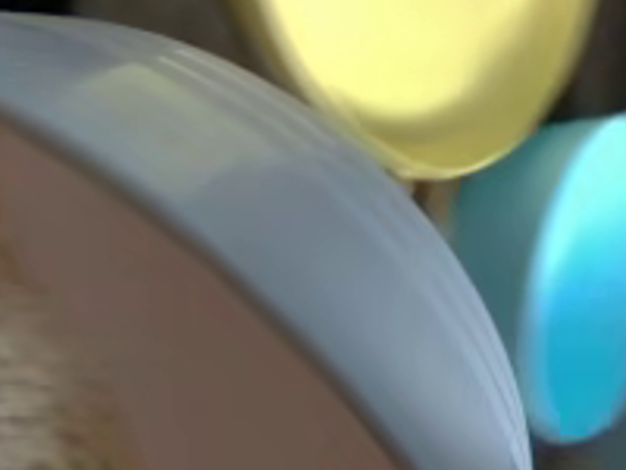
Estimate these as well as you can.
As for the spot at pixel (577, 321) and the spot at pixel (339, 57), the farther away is the spot at pixel (577, 321).
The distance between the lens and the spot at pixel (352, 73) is 29.2 centimetres.
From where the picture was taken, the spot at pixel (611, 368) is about 38.7 centimetres away.
